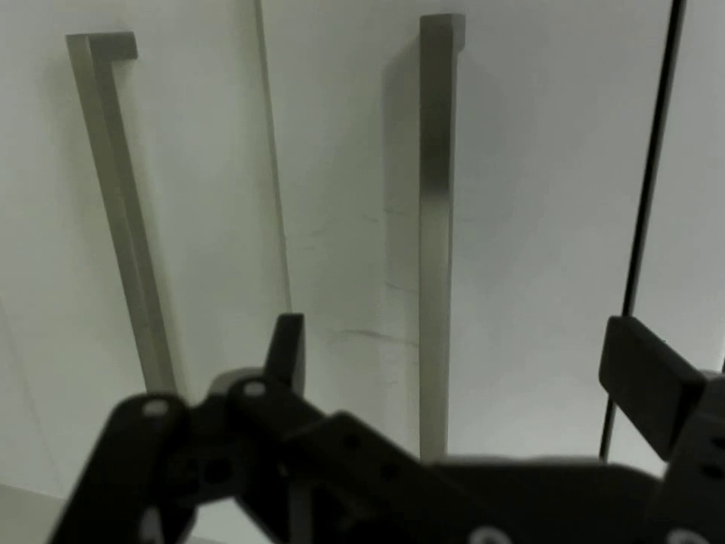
Question: From where this photo was taken, how far away is pixel (473, 80)?
(A) 0.23 metres (B) 0.48 metres
Answer: (A)

Question: From the camera, how far is pixel (708, 520)?
(A) 0.07 metres (B) 0.12 metres (C) 0.20 metres
Answer: (A)

Question: How far do you reckon pixel (95, 106) is from pixel (473, 80)?
(A) 0.81 metres (B) 0.38 metres (C) 0.08 metres (D) 0.18 metres
Answer: (D)

Question: What's the distance from my viewpoint to pixel (95, 106)?
(A) 0.26 metres (B) 0.46 metres (C) 0.09 metres (D) 0.15 metres
Answer: (A)

